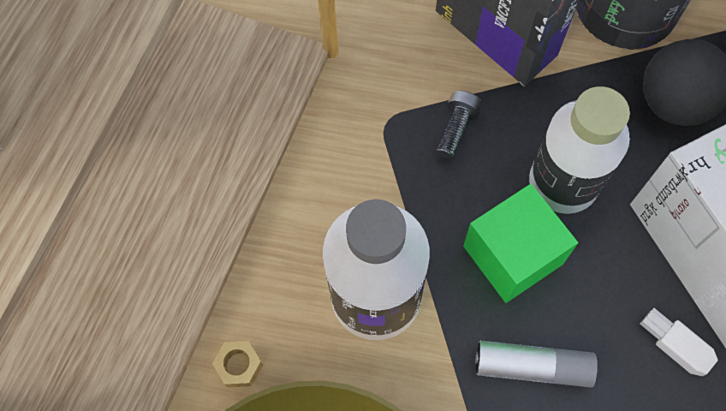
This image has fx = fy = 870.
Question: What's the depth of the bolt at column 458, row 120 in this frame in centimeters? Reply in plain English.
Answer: Looking through the camera, the bolt at column 458, row 120 is about 58.2 centimeters away.

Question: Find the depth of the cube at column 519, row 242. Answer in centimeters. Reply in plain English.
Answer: The cube at column 519, row 242 lies at roughly 52.0 centimeters from the camera.

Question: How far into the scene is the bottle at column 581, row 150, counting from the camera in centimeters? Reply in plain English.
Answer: The bottle at column 581, row 150 is at a depth of 49.9 centimeters.

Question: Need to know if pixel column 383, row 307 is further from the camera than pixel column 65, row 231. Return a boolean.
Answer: false

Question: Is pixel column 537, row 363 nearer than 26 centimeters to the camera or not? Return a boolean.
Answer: false

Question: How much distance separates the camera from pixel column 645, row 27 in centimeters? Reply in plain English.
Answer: In this image, the depth of pixel column 645, row 27 is roughly 58.6 centimeters.

